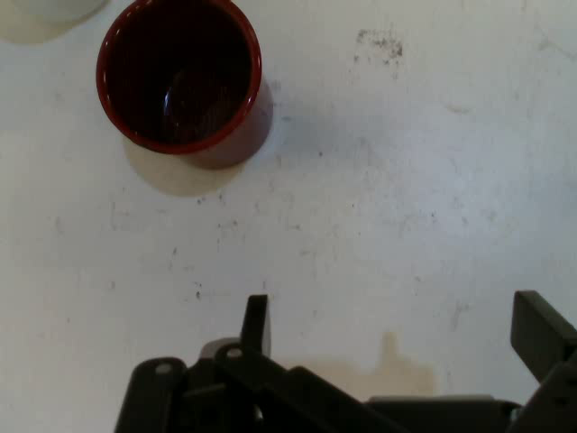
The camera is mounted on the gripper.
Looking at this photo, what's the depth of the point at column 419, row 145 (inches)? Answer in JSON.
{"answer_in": 15.3}
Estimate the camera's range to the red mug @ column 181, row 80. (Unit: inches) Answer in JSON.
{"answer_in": 16.2}
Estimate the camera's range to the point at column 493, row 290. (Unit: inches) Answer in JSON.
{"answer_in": 14.7}
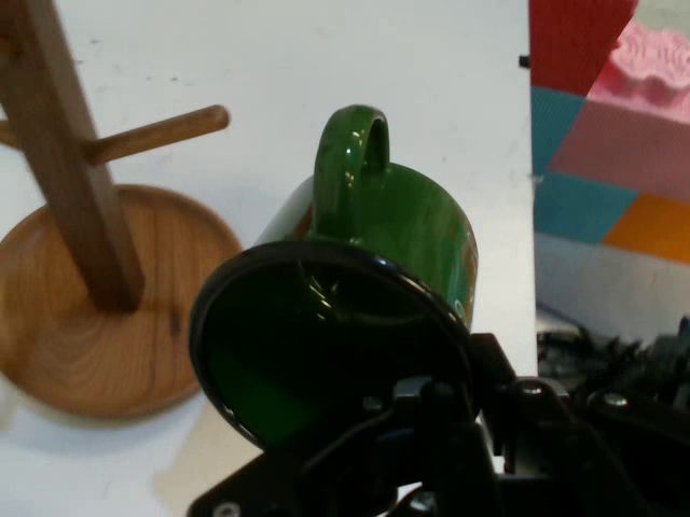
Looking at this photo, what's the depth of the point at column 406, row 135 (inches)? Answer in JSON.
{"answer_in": 19.0}
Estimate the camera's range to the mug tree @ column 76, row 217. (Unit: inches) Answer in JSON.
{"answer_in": 12.0}
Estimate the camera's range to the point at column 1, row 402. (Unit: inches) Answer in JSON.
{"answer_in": 13.8}
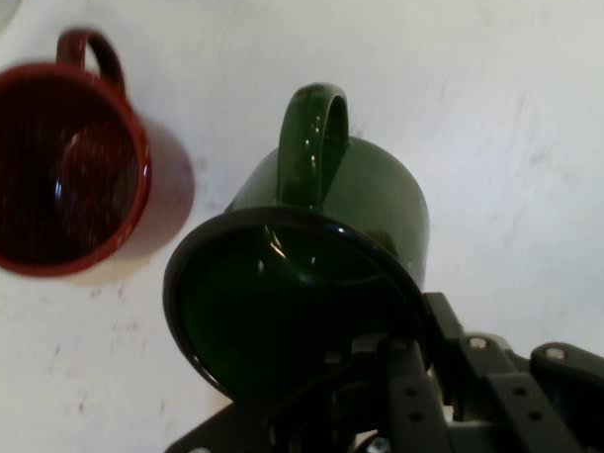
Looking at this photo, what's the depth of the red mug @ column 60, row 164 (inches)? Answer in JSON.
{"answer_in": 14.2}
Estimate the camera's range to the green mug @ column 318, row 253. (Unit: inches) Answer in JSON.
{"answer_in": 8.6}
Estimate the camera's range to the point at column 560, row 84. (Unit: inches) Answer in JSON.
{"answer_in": 12.9}
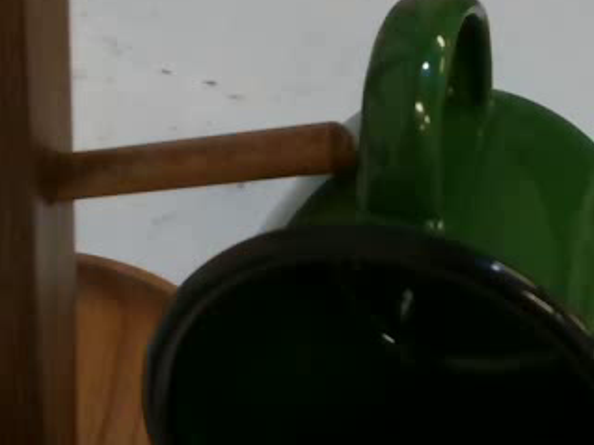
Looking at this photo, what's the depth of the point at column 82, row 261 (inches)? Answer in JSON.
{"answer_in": 15.3}
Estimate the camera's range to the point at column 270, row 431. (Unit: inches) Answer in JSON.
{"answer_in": 8.3}
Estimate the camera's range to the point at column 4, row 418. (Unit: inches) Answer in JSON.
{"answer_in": 11.9}
